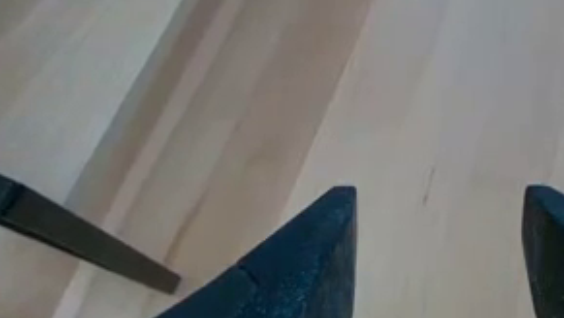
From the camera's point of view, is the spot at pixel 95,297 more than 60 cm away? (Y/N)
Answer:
N
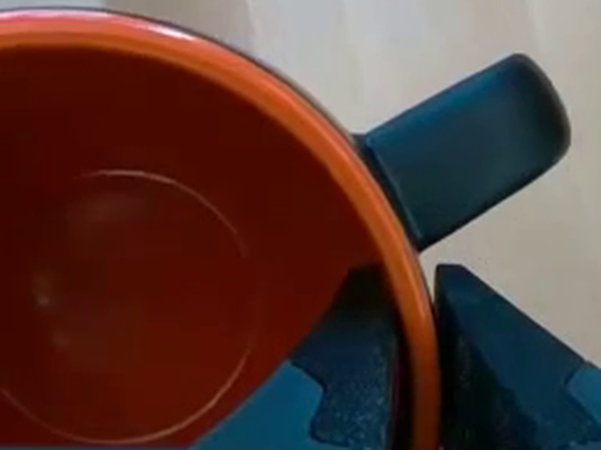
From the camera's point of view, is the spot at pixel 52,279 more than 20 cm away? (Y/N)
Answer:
N
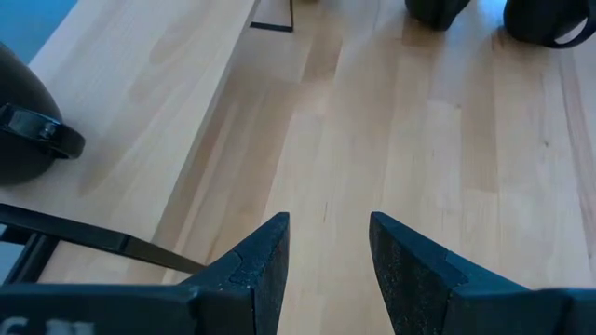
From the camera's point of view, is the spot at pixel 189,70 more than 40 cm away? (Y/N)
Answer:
N
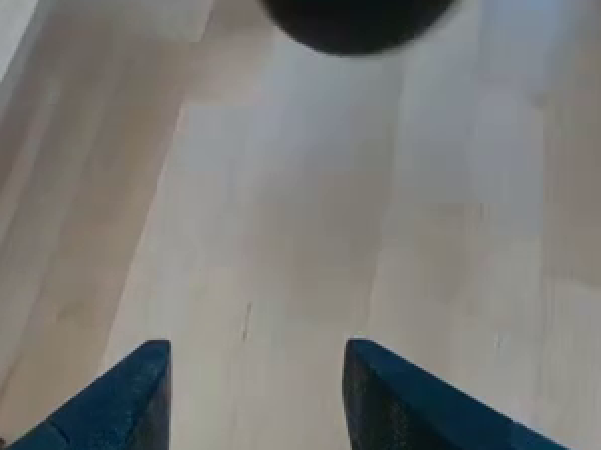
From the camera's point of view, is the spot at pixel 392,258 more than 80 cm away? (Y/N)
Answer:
N
